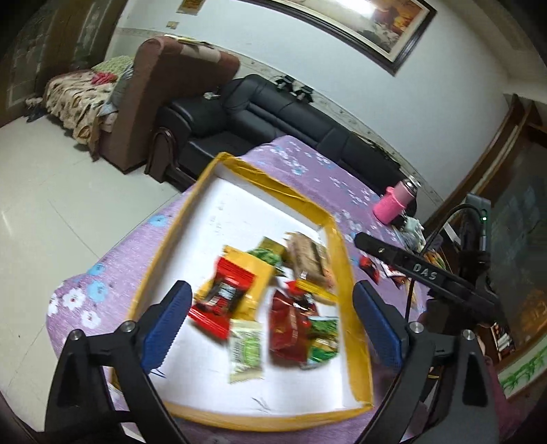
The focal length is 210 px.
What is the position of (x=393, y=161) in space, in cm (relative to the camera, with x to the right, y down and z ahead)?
(103.5, -53.0, 157.0)

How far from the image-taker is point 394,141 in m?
1.525

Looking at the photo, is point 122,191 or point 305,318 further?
point 122,191

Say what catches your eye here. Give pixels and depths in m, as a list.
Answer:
- red candy packet [222, 298]: 0.154 m
- yellow-rimmed white tray [346, 274]: 0.281 m
- pink flask [394, 202]: 0.588 m
- black sofa [259, 112]: 1.411 m
- cracker packet [308, 259]: 0.263 m
- brown armchair [170, 94]: 1.000 m

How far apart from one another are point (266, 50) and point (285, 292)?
74.49 inches

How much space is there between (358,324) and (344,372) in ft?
0.202

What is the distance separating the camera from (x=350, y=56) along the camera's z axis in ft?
4.055

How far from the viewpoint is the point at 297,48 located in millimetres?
1298

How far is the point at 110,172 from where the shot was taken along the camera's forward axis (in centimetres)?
107.1

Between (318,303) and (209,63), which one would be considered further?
(209,63)

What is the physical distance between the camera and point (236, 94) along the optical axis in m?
1.372

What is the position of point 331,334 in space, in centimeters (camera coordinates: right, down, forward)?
(5.6, 10.9, 17.9)

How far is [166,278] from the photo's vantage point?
166 mm

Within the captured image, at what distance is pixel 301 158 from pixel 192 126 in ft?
2.558

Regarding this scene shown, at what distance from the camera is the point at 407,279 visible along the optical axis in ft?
1.454

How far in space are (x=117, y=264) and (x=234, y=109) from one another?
1.527 metres

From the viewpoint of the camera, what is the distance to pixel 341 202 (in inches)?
21.76

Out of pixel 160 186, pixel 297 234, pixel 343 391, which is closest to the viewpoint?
pixel 343 391
